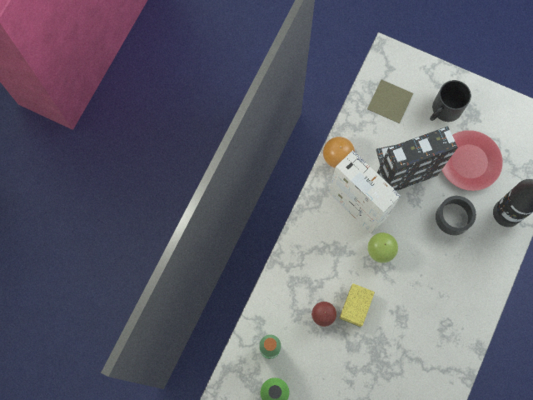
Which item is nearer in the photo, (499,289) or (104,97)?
(499,289)

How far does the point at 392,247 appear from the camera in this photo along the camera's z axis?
1.976 meters

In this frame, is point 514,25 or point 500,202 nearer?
point 500,202

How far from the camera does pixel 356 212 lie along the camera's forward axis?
2006mm

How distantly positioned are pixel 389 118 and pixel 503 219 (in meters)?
0.402

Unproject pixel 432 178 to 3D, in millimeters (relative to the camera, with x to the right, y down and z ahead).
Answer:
(441, -56, 2093)

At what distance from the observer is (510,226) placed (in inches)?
80.67

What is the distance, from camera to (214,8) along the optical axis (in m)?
3.187

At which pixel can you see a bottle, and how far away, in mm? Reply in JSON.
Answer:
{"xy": [270, 347], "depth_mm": 1850}

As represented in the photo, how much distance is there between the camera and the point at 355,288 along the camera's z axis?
77.97 inches

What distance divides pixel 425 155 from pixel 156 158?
4.620 feet

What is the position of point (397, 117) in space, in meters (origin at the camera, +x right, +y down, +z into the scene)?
(0.355, -0.222, 2.134)

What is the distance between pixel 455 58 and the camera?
3.131m

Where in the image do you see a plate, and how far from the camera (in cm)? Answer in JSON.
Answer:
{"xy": [474, 161], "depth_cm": 210.1}

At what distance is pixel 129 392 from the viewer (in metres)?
2.795

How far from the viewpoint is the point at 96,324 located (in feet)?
9.373

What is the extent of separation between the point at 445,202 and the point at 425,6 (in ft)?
4.653

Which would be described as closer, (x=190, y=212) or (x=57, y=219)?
(x=190, y=212)

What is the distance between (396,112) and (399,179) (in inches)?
10.16
